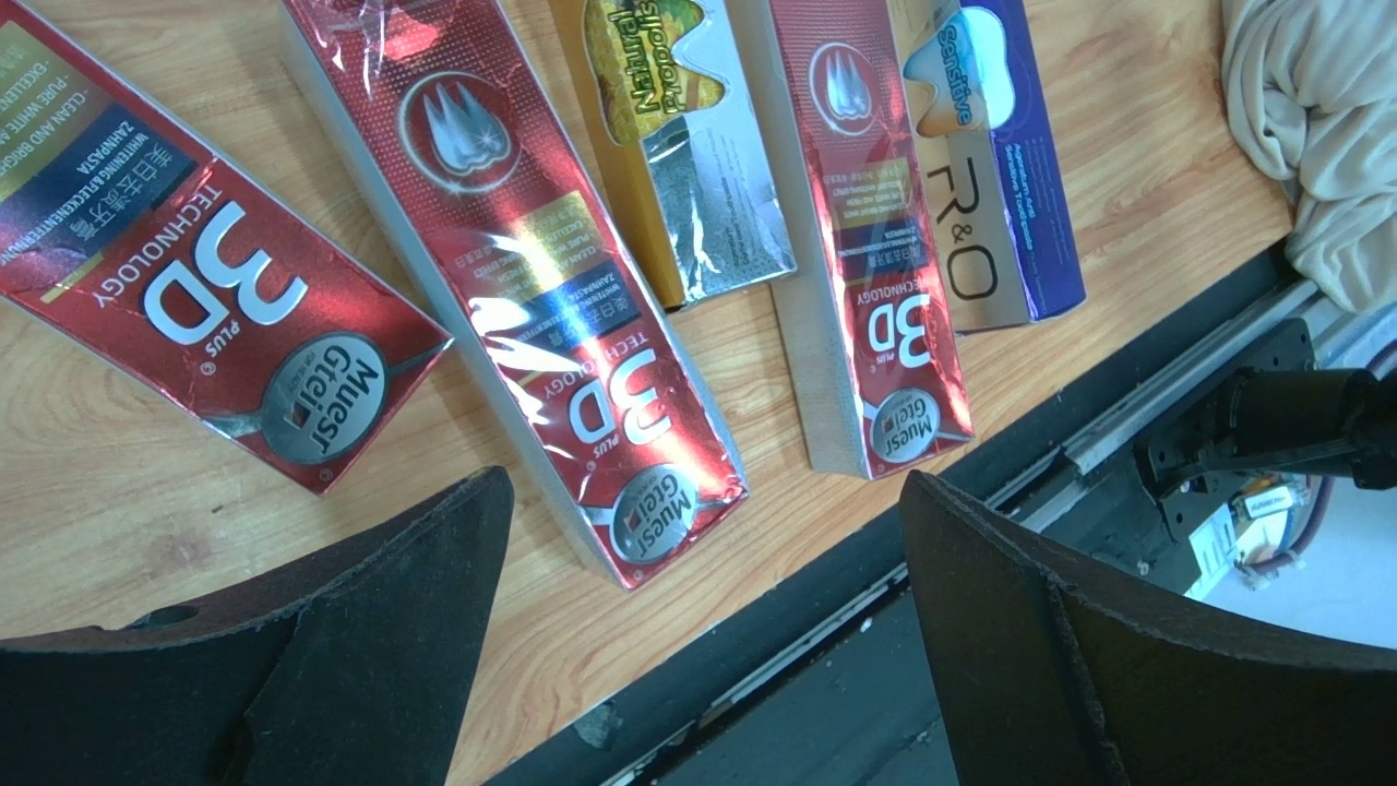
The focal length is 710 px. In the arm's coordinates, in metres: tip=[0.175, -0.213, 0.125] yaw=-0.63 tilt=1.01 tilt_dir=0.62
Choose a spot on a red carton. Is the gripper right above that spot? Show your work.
Red carton: at (860, 304)
Spot straight below the gripper: (589, 473)
Offset right in the picture: about 0.103 m
Offset up in the picture: about 0.063 m
Picture right, in the arm's axes = (cos(yaw), sin(yaw)) = (cos(-0.63), sin(-0.63)) = (0.808, -0.589)
Picture up, in the arm's axes = (-sin(yaw), cos(yaw)) = (0.589, 0.808)
Move = offset right * picture right + offset up * picture up = 0.103 * (0.808, -0.589) + 0.063 * (0.589, 0.808) = (0.120, -0.010) m
Goal = tip + move = (0.175, -0.213) + (0.120, -0.010) = (0.295, -0.223) m
Distance to move = sqrt(0.120^2 + (-0.010)^2) = 0.120 m
Lined up (within 0.02 m)? 0.120 >= 0.02, so no
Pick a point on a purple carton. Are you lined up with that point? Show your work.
Purple carton: at (987, 151)
Spot straight below the gripper: (589, 473)
Offset right in the picture: about 0.164 m
Offset up in the picture: about 0.132 m
Picture right, in the arm's axes = (cos(yaw), sin(yaw)) = (cos(-0.63), sin(-0.63)) = (0.808, -0.589)
Picture up, in the arm's axes = (-sin(yaw), cos(yaw)) = (0.589, 0.808)
Move = offset right * picture right + offset up * picture up = 0.164 * (0.808, -0.589) + 0.132 * (0.589, 0.808) = (0.210, 0.010) m
Goal = tip + move = (0.175, -0.213) + (0.210, 0.010) = (0.385, -0.203) m
Distance to move = sqrt(0.210^2 + 0.010^2) = 0.210 m
Lined up (within 0.02 m)? 0.210 >= 0.02, so no
